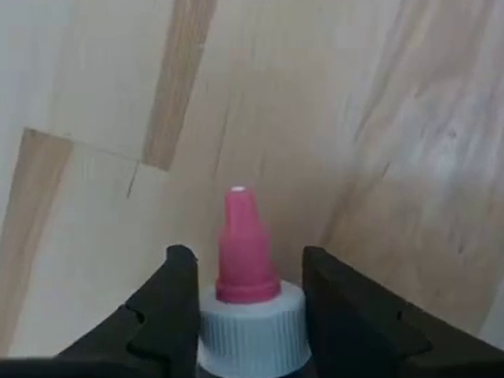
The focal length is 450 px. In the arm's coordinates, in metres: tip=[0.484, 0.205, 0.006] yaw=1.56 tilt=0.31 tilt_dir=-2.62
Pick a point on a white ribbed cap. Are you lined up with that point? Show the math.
White ribbed cap: pixel (252, 334)
Going straight down, the gripper lands at: (250, 262)
Error right in the picture ≈ 0.002 m
Error up in the picture ≈ -0.010 m
Picture right, in the arm's axes = (cos(yaw), sin(yaw)) = (cos(1.56), sin(1.56)) = (0.011, 1.000)
Picture up, in the arm's axes = (-sin(yaw), cos(yaw)) = (-1.000, 0.011)
Move = error right * picture right + error up * picture up = 0.002 * (0.011, 1.000) + (-0.010) * (-1.000, 0.011) = (0.010, 0.002) m
Target = tip + move = (0.484, 0.205) + (0.010, 0.002) = (0.494, 0.207) m
Length of the move = sqrt(0.010^2 + 0.002^2) = 0.010 m
Lined up (within 0.02 m)? 0.010 < 0.02, so yes
